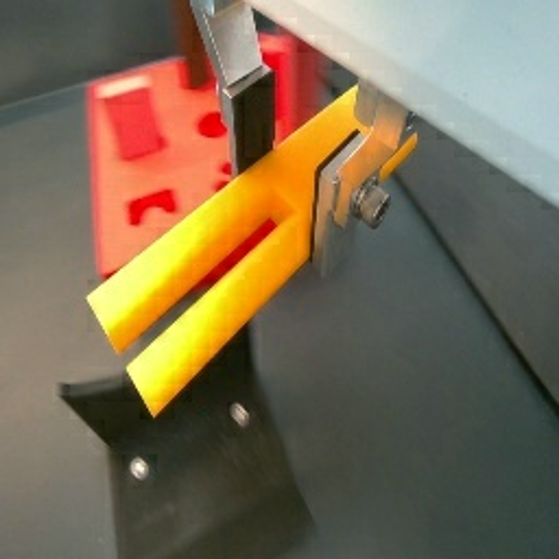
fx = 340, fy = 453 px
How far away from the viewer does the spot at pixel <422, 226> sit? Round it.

35 cm

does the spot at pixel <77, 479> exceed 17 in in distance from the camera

no

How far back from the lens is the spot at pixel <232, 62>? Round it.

13 cm

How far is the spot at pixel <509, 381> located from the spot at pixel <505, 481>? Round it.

6 cm

